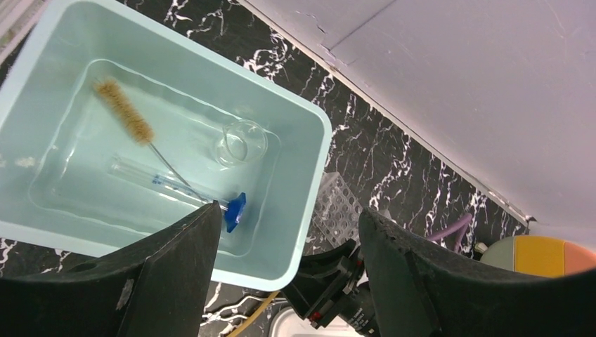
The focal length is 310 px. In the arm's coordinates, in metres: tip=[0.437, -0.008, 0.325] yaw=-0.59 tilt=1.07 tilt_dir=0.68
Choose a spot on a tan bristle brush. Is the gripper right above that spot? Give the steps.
Tan bristle brush: pixel (125, 111)
Spot straight below the gripper: (185, 206)
Error right in the picture ≈ -0.079 m
Error up in the picture ≈ 0.118 m
Picture right, in the arm's axes = (cos(yaw), sin(yaw)) = (cos(-0.59), sin(-0.59)) = (0.831, -0.556)
Picture up, in the arm's axes = (-sin(yaw), cos(yaw)) = (0.556, 0.831)
Move = error right × picture right + error up × picture up = -0.079 × (0.831, -0.556) + 0.118 × (0.556, 0.831) = (0.000, 0.142) m
New position = tip + move = (0.437, -0.008) + (0.000, 0.142) = (0.437, 0.134) m
Distance to move = √(0.000² + 0.142²) = 0.142 m
Lined up (within 0.02 m)? 0.142 ≥ 0.02, so no
